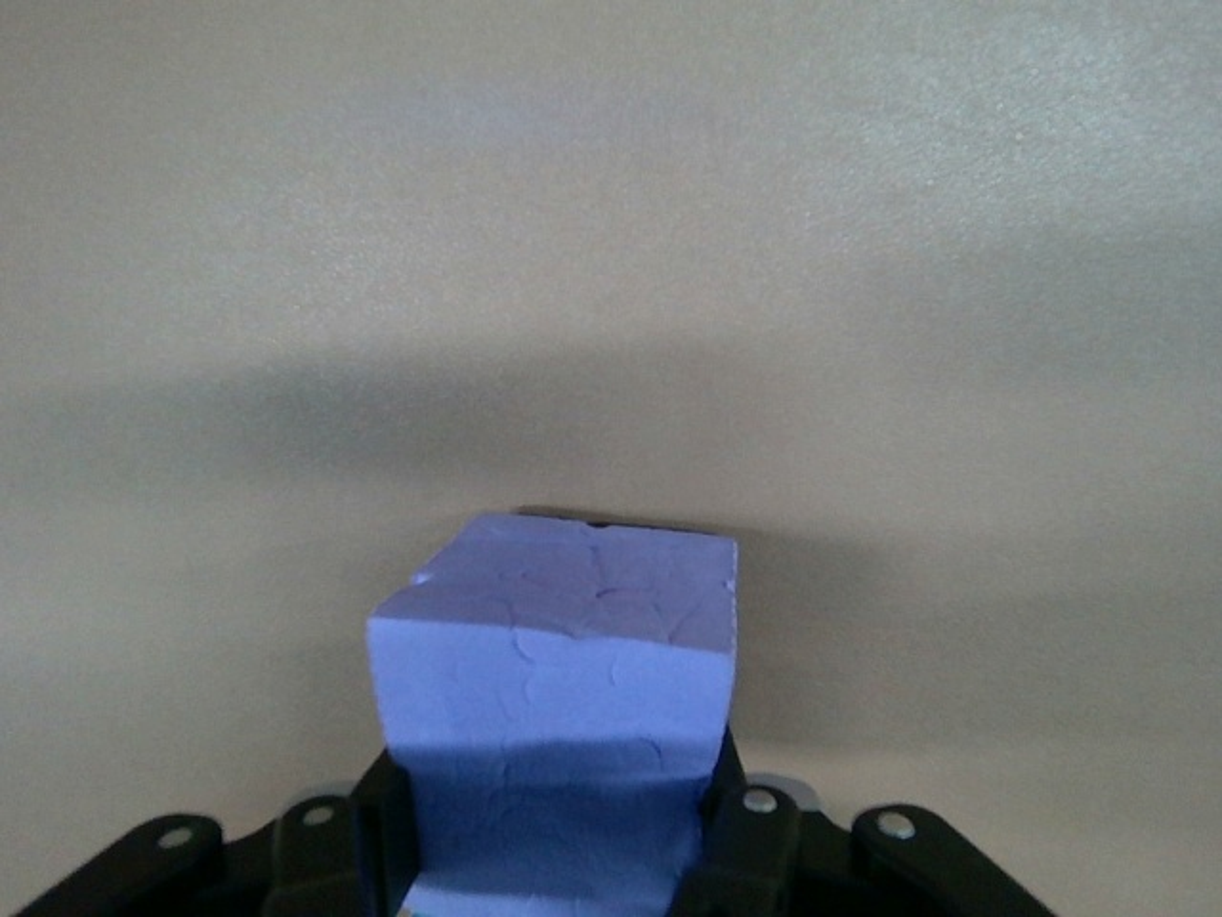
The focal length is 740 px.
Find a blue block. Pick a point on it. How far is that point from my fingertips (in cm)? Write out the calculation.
Where the fingertips would meet: at (566, 730), depth ≈ 16.4 cm
Blue block: at (554, 658), depth ≈ 11.8 cm
Ahead = object depth − fingertip depth = 11.8 − 16.4 = -4.6 cm
Right of the fingertips ≈ 0.1 cm
Down from the fingertips ≈ -2.8 cm
Distance = √(ahead² + right² + down²) = √((-4.6)² + 0.1² + (-2.8)²) = 5.4 cm
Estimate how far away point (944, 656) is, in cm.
17.4
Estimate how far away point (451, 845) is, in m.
0.130
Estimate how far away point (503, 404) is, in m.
0.174
